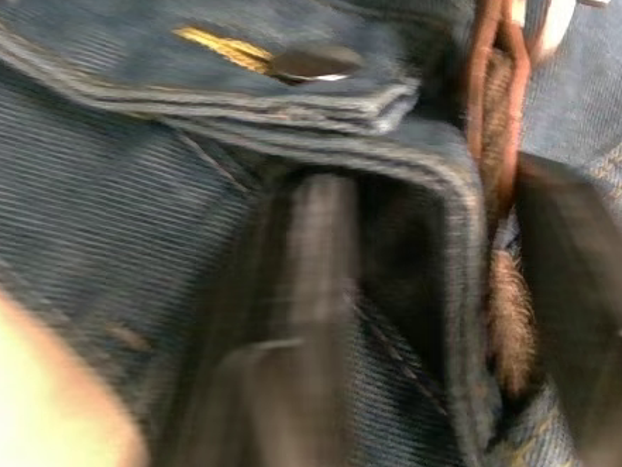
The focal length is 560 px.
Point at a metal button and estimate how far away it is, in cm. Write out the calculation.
Pixel: (315, 62)
Opposite edges: (271, 63), (363, 63)
Size in the image = 363 - 271 = 92 px
Real size ≈ 1.6 cm
Distance from the camera = focal length · real size / size in the image = 560 · 1.6 / 92 = 9.7 cm
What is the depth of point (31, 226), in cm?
9.4
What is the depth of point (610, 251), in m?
0.067
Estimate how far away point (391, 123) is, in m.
0.082
